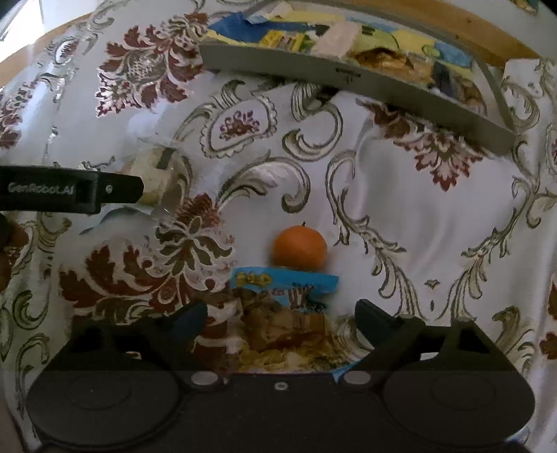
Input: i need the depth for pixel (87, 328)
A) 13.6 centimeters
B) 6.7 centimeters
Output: B
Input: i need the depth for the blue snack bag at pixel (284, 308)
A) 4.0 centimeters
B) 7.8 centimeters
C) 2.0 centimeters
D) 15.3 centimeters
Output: D
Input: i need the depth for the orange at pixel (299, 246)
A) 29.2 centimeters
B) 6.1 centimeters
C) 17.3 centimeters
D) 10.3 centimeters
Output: C
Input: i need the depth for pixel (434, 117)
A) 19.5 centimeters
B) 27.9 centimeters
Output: A
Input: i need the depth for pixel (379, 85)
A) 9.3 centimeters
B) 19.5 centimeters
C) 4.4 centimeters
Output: B
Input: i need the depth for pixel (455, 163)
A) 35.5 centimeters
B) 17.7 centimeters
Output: B
